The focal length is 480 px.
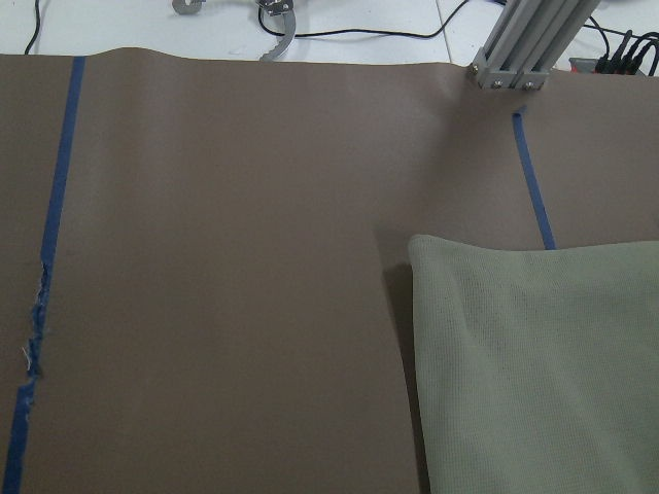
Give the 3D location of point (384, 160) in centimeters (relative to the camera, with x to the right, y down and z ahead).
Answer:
(4.8, -7.9, 42.2)

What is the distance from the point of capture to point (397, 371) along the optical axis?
1.139 ft

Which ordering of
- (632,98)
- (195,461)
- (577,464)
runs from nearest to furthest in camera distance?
(195,461) → (577,464) → (632,98)

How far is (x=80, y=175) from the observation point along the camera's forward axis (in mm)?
378

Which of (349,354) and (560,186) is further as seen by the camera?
(560,186)

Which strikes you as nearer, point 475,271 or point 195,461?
point 195,461

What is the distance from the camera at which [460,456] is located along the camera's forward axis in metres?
0.32

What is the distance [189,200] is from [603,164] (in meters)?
0.38

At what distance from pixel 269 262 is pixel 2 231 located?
0.20 m

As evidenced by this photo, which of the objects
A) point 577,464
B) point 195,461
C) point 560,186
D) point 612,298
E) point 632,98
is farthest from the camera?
point 632,98

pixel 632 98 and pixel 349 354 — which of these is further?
pixel 632 98

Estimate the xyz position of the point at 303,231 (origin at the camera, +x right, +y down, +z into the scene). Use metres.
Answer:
(-0.021, -0.015, 0.383)

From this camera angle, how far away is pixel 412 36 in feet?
2.10

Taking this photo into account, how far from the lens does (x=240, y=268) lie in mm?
363

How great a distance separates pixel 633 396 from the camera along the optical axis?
35.8 centimetres

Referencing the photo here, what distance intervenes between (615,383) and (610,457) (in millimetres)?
55

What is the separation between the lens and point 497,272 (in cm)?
38.7

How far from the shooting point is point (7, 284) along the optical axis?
0.34m

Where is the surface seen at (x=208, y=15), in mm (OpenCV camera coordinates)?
(-154, -297, 606)

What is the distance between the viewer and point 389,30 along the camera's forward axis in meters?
0.64

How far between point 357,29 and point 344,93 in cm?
23.5

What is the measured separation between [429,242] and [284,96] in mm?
190

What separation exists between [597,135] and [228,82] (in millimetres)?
356
